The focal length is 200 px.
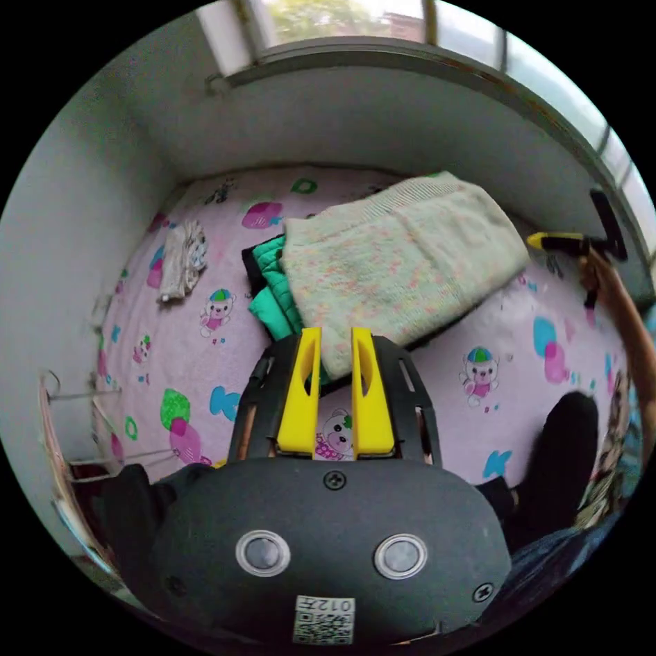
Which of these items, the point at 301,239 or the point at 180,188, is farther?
the point at 180,188

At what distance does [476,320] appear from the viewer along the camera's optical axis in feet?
1.236

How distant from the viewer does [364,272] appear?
218 millimetres

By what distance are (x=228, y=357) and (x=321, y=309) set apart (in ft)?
1.004

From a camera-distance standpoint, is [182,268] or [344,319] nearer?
[344,319]

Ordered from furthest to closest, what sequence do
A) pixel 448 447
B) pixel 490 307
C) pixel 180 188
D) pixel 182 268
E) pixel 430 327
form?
pixel 180 188, pixel 182 268, pixel 490 307, pixel 448 447, pixel 430 327

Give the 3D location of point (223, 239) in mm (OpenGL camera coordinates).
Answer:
(-313, 267, -503)

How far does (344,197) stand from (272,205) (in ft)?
0.713

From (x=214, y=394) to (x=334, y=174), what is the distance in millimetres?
725

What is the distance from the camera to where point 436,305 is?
196 millimetres

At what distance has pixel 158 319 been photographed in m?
0.458

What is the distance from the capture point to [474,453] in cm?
29.9

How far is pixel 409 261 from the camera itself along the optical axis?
213 millimetres

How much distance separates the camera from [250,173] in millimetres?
591

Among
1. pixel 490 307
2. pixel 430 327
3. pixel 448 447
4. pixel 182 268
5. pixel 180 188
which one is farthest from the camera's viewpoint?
pixel 180 188

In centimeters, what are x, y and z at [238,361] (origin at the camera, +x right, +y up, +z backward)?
(-19.7, -7.2, -39.9)

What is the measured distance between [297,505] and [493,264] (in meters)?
0.314

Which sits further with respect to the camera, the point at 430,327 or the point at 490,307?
the point at 490,307

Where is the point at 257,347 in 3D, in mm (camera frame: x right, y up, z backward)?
(-150, -41, -402)

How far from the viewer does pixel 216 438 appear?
14.09 inches

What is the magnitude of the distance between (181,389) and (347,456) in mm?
425

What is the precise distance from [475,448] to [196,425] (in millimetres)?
643

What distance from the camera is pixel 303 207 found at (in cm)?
49.7
